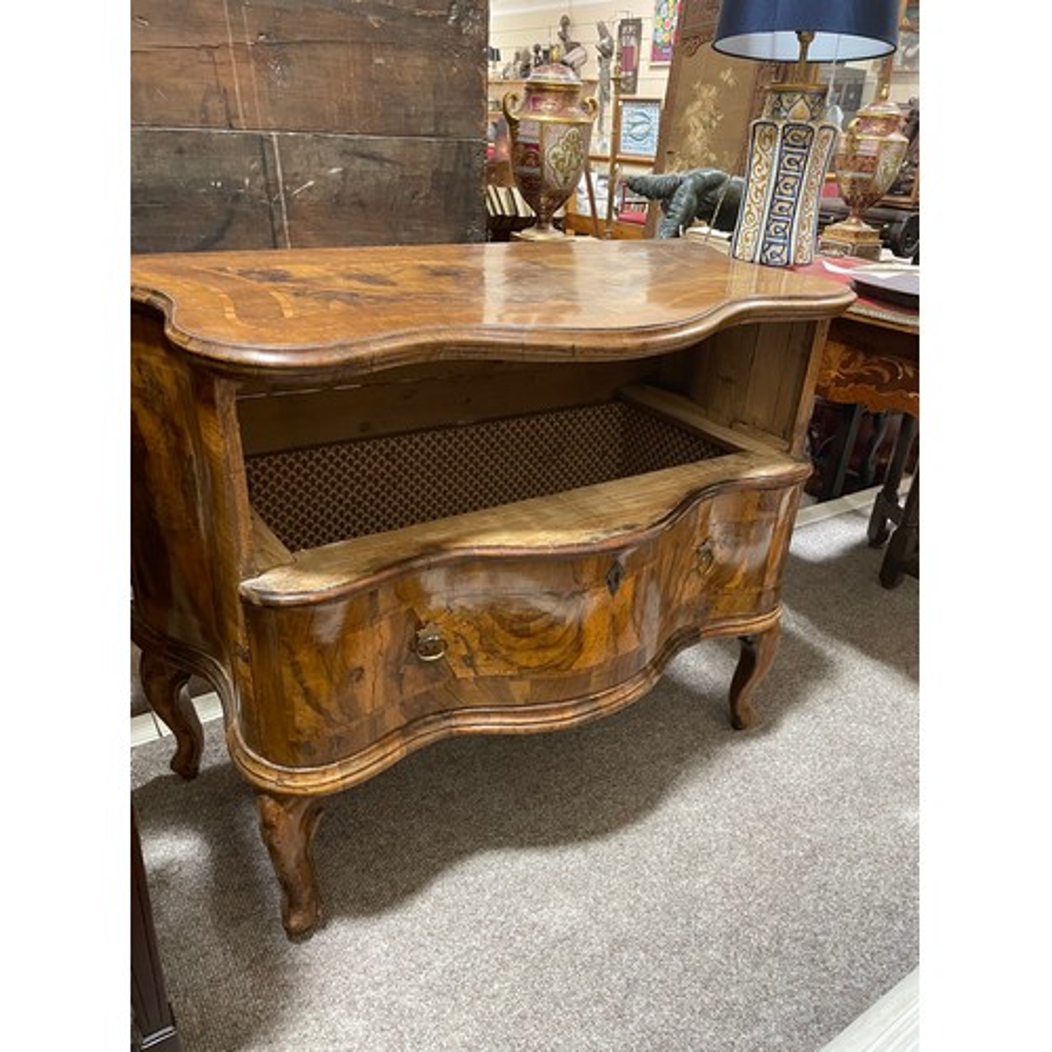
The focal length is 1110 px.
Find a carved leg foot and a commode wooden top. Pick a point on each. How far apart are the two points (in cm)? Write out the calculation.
Carved leg foot: at (293, 855), depth ≈ 175.8 cm
Commode wooden top: at (459, 301), depth ≈ 163.7 cm
Gap across the image ≈ 89.5 cm
Depth gap = 175.8 - 163.7 = 12.1 cm
Total distance = √(gap across the image² + depth gap²) = √(89.5² + 12.1²) = 90.3 cm
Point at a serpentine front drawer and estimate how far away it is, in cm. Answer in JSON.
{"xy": [510, 615], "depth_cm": 173.5}
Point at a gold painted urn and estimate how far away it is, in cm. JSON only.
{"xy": [865, 173], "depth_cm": 290.7}
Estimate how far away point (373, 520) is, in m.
2.26
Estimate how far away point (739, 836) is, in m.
2.15
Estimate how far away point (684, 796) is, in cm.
223.9
